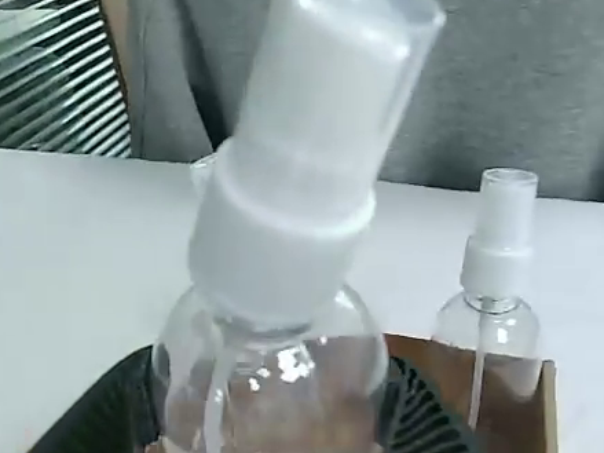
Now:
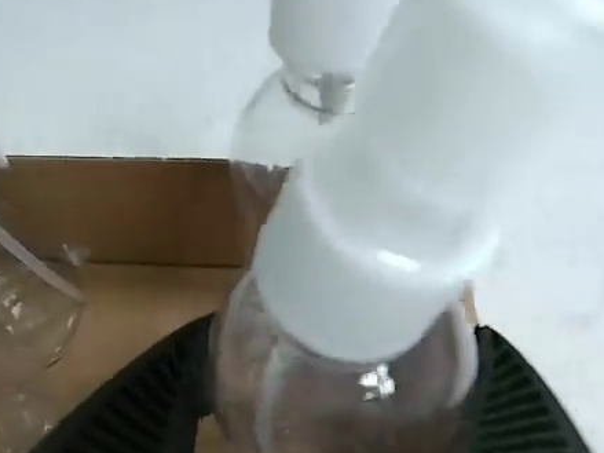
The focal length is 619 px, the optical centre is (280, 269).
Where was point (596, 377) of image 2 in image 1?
out of view
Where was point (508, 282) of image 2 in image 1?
[599, 418]
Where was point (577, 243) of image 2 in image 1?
out of view
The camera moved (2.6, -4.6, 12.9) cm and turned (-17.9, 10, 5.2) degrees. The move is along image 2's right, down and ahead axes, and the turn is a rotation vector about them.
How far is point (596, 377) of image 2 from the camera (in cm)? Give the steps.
Match in image 1: out of view, so can't triangulate
Depth: about 19.4 cm
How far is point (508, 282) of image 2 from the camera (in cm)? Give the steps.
Match in image 1: (599, 418)
Lens distortion: small
Corrected for the turn = (599, 418) rotated by (17.9, -10, -5.2) degrees = (470, 196)
Disparity in y = 196 - 282 = -86 px
Pixels from centre = 196 - 269 = -73 px
Depth = (focal length * move down - pixels from centre * move ahead) / disparity = (619 * (-4.6) - (-73) * 12.9) / (-86) = (-2847.4 - (-941.7)) / (-86) = -1905.7 / (-86) = 22.2 cm
